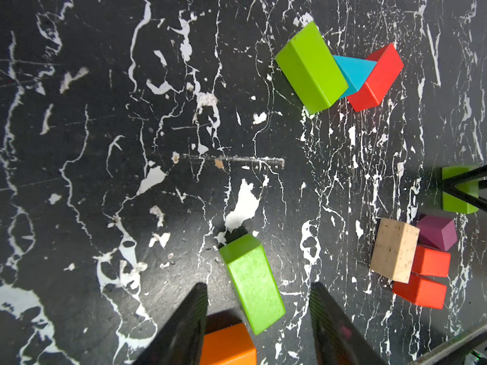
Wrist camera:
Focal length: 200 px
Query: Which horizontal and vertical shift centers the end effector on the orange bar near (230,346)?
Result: 2.2 centimetres to the left, 8.6 centimetres down
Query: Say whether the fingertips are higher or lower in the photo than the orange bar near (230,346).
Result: higher
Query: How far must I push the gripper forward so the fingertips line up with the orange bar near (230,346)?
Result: 2.1 centimetres
